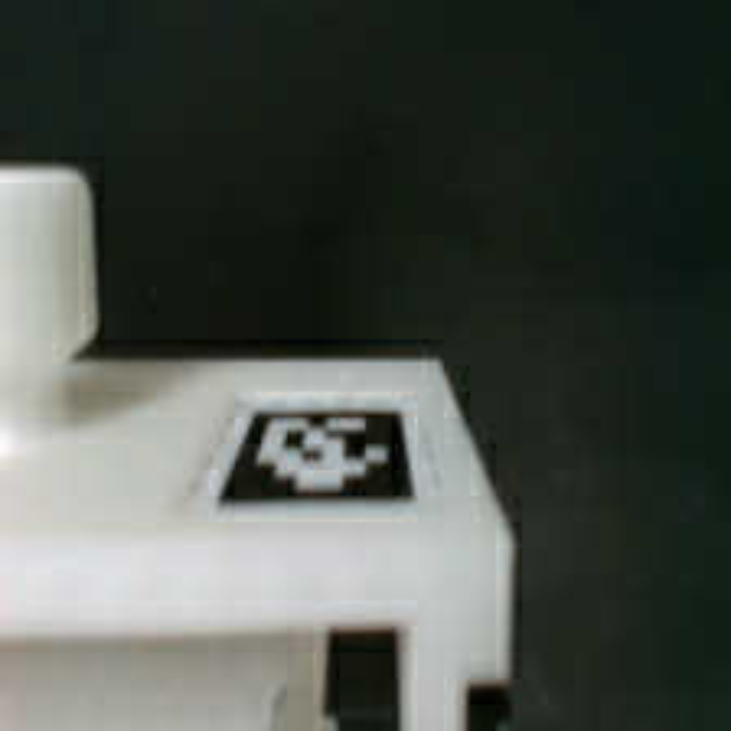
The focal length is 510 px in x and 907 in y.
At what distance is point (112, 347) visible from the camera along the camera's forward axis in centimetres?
12.8

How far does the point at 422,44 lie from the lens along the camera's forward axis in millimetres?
115

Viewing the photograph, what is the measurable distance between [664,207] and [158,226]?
0.394ft

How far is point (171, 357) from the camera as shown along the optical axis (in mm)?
129

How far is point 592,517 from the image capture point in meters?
0.140

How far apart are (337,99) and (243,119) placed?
22 millimetres

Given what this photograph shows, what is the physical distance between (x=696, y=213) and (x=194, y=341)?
0.123 metres

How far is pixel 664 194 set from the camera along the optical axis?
0.123 m

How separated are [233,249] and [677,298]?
10.9 cm

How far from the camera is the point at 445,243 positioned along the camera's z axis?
0.124 m

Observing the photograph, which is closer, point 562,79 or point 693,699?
point 562,79

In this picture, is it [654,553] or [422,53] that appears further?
[654,553]

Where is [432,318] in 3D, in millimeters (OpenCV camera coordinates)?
(15, -6, 128)

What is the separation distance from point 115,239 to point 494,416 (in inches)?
3.79

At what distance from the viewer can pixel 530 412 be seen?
133mm

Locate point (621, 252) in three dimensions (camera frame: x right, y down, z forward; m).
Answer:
(0.061, -0.015, 0.125)

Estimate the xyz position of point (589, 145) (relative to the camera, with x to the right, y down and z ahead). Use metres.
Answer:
(0.051, -0.028, 0.120)

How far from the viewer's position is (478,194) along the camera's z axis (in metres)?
0.122

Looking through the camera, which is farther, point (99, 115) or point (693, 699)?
point (693, 699)

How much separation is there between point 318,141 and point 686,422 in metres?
0.103

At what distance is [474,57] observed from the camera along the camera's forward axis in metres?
0.116
